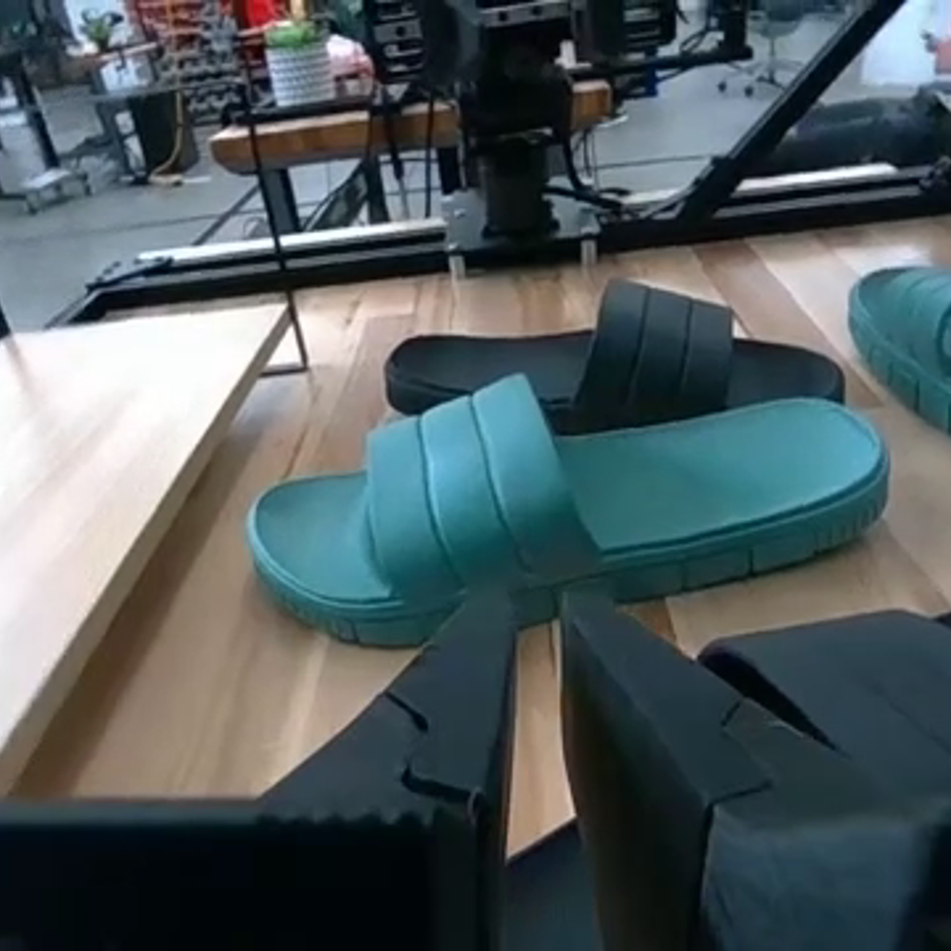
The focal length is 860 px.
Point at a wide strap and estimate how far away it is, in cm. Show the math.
Pixel: (474, 519)
Edges: (371, 542), (561, 469)
Span in pixels = sqrt((561 - 371)**2 + (542 - 469)**2) = 204 px
Actual span ~ 7.5 cm
Distance from the camera = focal length * actual span / span in pixels = 860 * 7.5 / 204 = 31.6 cm
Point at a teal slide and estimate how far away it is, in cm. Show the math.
Pixel: (661, 511)
Edges: (254, 556), (869, 426)
Span in pixels = sqrt((869 - 254)**2 + (556 - 426)**2) = 629 px
Actual span ~ 25.2 cm
Distance from the camera = focal length * actual span / span in pixels = 860 * 25.2 / 629 = 34.5 cm
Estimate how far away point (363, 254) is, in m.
0.734
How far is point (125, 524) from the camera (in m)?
0.342
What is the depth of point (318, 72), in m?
1.848
